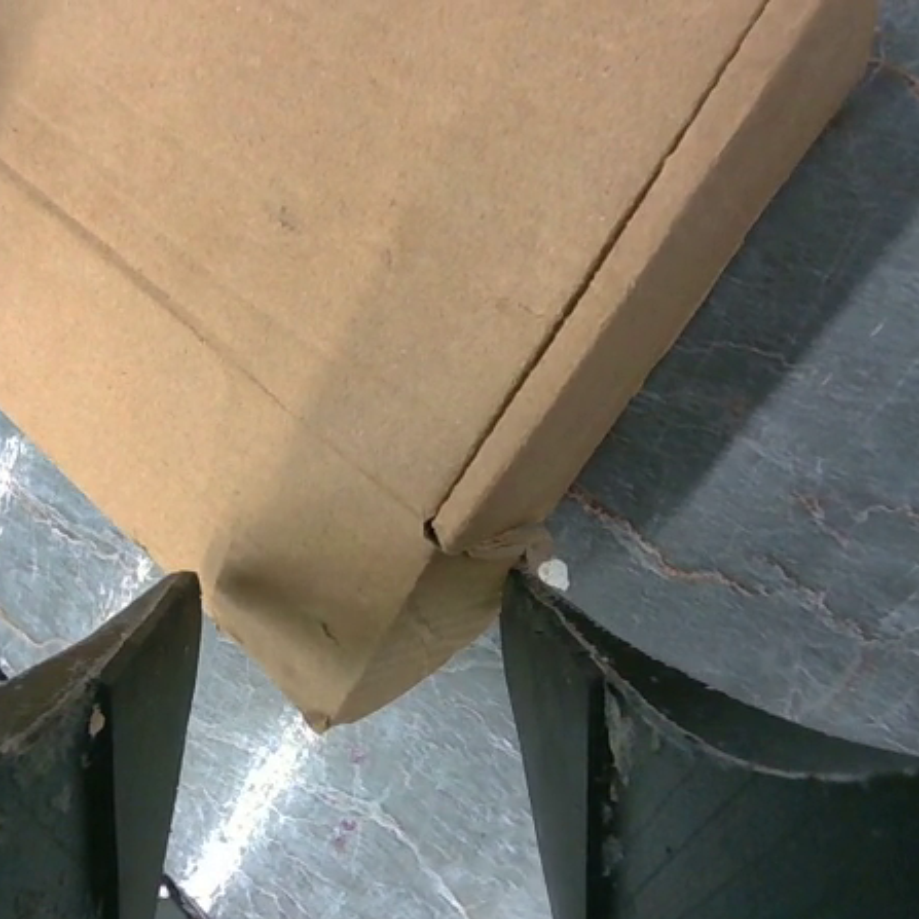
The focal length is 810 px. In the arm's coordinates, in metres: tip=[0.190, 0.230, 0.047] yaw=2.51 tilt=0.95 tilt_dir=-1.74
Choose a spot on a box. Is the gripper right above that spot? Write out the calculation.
Box: pixel (319, 278)
Spot straight below the gripper: (348, 593)
Offset right in the image ≈ 0.005 m (measured parallel to the ground, though from here the point appears left of the landing spot)
Offset up in the image ≈ 0.054 m
Image right, in the arm's axes = (cos(yaw), sin(yaw)) = (cos(2.51), sin(2.51)) = (-0.807, 0.590)
Image up, in the arm's axes = (-sin(yaw), cos(yaw)) = (-0.590, -0.807)
Move = offset right × image right + offset up × image up = 0.005 × (-0.807, 0.590) + 0.054 × (-0.590, -0.807) = (-0.036, -0.041) m
Target = tip + move = (0.190, 0.230) + (-0.036, -0.041) = (0.154, 0.189) m
Length of the move = √((-0.036)² + (-0.041)²) = 0.055 m
Lined up (within 0.02 m)? 0.055 ≥ 0.02, so no
